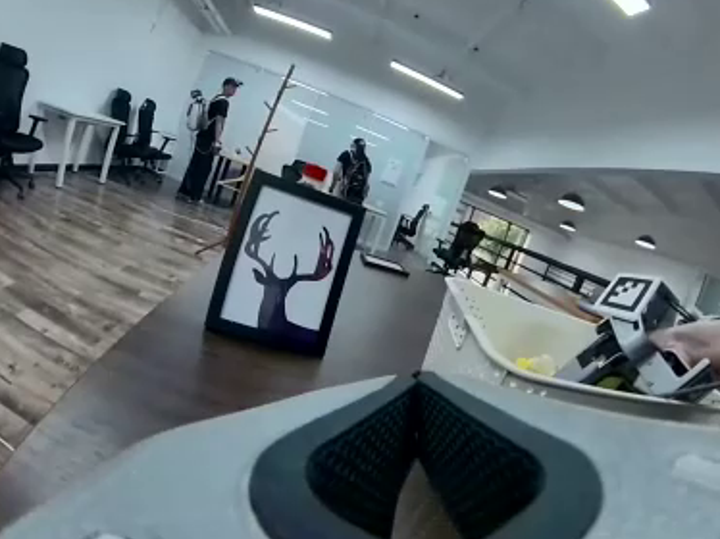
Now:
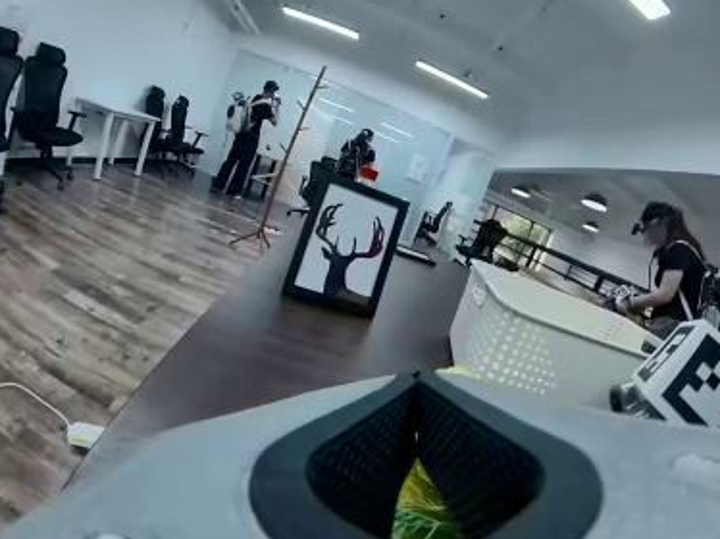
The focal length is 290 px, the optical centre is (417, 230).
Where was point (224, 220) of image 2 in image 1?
[190, 228]
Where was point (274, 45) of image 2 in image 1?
[244, 45]
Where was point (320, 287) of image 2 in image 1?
[253, 320]
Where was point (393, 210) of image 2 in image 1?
[346, 219]
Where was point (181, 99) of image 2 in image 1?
[148, 102]
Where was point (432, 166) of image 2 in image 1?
[407, 169]
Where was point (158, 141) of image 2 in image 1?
[124, 146]
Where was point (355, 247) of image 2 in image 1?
[296, 267]
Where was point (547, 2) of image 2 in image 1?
[523, 1]
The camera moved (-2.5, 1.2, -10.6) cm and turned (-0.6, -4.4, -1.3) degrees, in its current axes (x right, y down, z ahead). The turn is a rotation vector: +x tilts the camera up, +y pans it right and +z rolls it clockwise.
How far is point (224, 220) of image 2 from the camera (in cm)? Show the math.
Same point in image 1: (190, 228)
Lens distortion: too large to triangulate
Depth by eye ≈ 281.2 cm
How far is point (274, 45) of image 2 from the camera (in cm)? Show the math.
Same point in image 1: (244, 45)
Lens distortion: too large to triangulate
Depth by eye ≈ 435.0 cm
